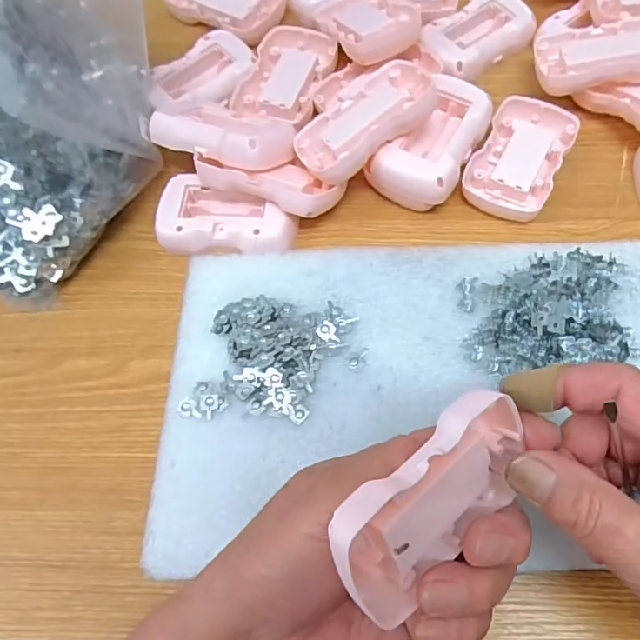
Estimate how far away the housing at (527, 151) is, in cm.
34.4
